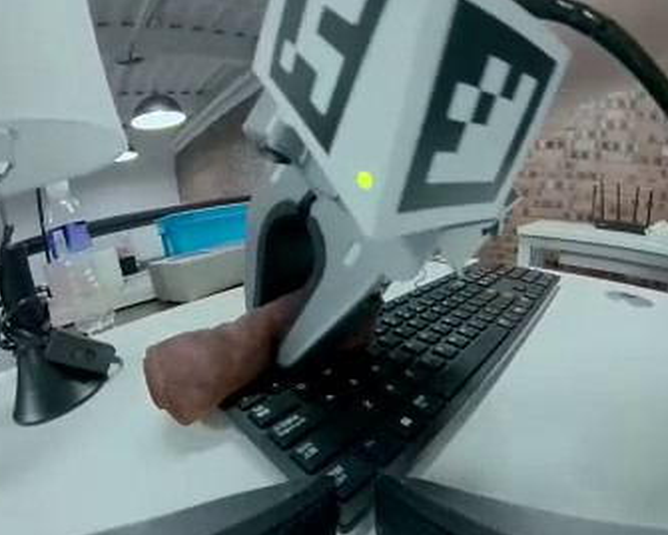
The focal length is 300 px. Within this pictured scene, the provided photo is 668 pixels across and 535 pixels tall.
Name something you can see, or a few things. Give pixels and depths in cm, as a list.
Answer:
- cloth [204,366]: 14.5 cm

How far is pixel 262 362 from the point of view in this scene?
16.3cm

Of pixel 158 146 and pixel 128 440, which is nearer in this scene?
pixel 128 440

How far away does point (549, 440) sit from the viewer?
11.8 centimetres

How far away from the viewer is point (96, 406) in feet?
0.615

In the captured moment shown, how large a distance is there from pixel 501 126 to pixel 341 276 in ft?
0.269

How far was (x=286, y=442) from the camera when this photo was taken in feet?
0.393

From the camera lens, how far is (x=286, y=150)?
11.6 cm

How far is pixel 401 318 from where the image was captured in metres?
0.251

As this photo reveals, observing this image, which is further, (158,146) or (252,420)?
(158,146)

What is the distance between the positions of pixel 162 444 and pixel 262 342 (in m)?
0.089

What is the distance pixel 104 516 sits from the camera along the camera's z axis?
0.312ft

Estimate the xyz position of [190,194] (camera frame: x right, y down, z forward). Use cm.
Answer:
(-264.2, -141.1, 542.7)

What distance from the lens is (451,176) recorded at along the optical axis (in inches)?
3.00

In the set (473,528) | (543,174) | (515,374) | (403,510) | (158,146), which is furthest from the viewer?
(158,146)

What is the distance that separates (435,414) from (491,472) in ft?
0.130

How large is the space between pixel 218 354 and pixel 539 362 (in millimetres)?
223

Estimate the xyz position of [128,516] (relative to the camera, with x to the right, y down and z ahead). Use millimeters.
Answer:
(-101, 111, 97)
